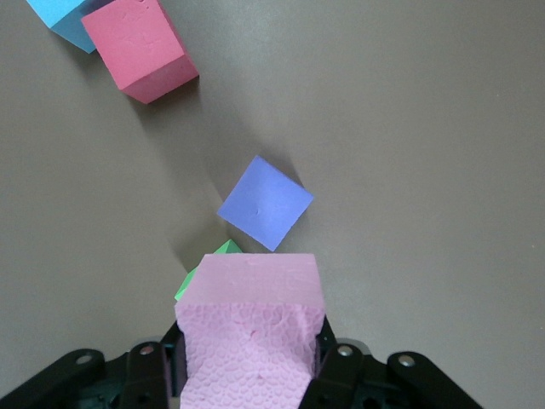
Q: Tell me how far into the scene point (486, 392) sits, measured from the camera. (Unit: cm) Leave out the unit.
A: 38.6
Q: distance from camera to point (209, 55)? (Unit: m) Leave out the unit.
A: 0.315
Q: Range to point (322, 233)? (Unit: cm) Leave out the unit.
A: 34.8
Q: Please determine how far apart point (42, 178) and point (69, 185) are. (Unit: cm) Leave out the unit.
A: 2.7
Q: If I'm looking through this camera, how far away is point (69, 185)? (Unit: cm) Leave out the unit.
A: 32.6
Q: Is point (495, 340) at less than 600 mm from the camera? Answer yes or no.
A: Yes.
